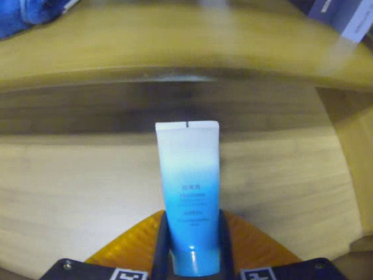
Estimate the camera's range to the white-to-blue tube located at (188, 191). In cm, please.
That's 11.7 centimetres.

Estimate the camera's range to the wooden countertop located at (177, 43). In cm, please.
That's 12.8 centimetres.

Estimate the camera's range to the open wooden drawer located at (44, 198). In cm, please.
That's 17.1 centimetres.

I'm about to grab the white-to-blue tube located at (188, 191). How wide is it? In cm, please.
Close to 3.2 centimetres.

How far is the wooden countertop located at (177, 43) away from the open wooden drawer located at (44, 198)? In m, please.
The distance is about 0.202 metres.

